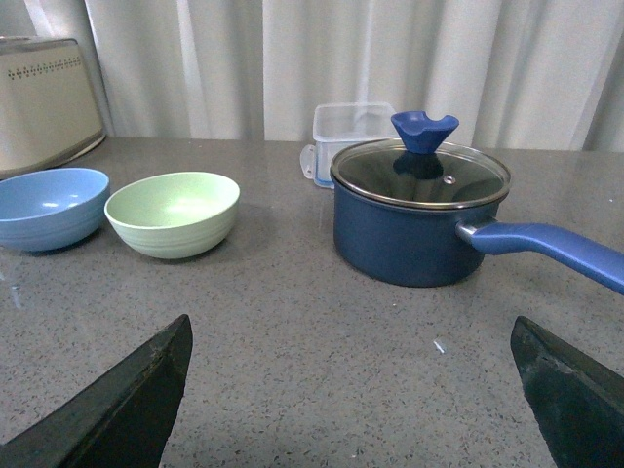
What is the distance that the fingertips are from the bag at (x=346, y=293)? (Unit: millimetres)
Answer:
The camera can't see the bag from here.
